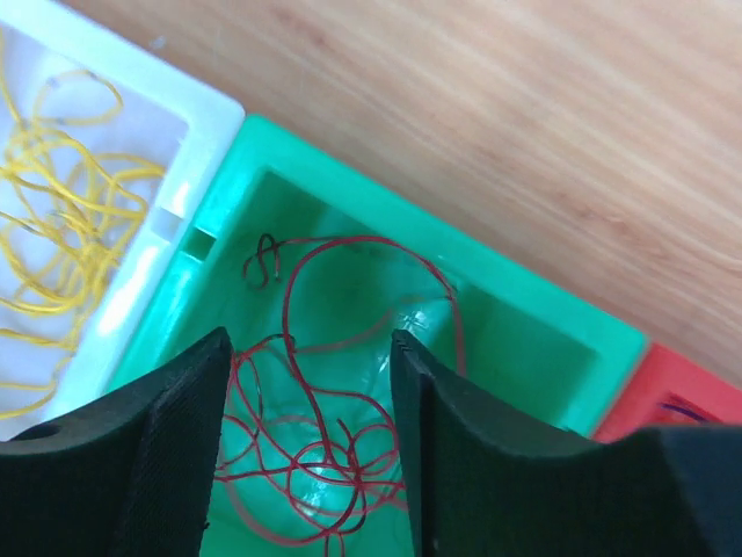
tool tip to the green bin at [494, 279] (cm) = 5.5
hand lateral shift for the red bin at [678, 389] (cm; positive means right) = 9.9
